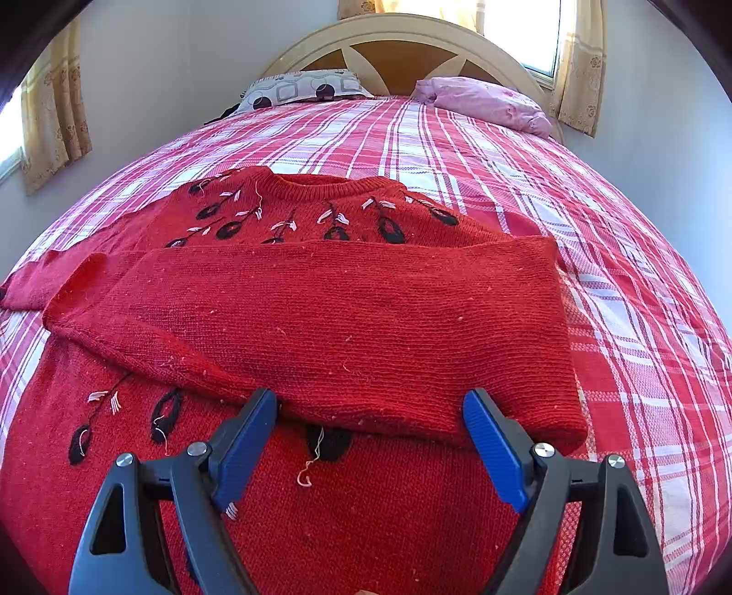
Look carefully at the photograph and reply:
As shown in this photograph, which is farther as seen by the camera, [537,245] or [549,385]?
[537,245]

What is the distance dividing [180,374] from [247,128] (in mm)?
736

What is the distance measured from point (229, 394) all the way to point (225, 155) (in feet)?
1.413

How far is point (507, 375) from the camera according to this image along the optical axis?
111 mm

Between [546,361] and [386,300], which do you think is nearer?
[546,361]

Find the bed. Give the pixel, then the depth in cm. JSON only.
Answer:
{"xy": [526, 192], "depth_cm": 29.8}

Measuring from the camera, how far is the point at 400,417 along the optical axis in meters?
0.100

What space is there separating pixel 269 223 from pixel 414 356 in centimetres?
16.1

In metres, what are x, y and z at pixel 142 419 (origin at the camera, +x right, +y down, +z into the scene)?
(-0.111, 0.051, 0.096)

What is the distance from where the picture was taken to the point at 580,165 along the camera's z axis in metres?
0.588

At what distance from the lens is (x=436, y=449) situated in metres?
0.100

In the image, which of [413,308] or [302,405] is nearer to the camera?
[302,405]

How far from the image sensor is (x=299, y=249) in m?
0.173

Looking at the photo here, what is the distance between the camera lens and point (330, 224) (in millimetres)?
203

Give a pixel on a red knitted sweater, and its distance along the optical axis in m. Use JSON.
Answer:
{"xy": [320, 527], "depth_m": 0.076}

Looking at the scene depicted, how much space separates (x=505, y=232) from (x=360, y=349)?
192 mm

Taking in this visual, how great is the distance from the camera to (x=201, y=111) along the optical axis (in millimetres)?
1302

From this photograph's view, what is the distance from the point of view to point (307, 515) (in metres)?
0.078

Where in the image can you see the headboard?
(403, 51)

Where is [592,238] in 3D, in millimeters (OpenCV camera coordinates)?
(267, -91, 249)
